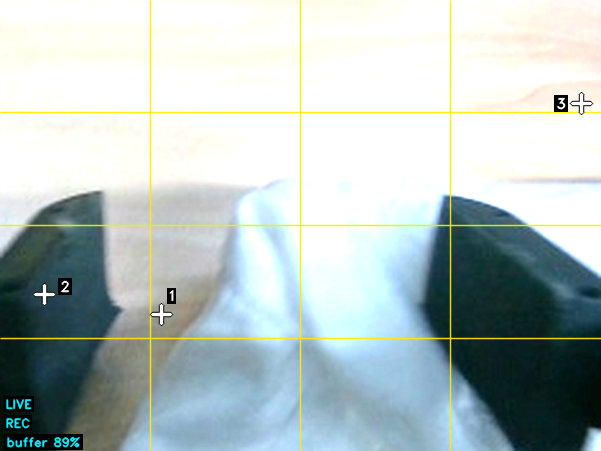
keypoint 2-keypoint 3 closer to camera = keypoint 2
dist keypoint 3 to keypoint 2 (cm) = 23.1
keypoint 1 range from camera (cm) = 12.6
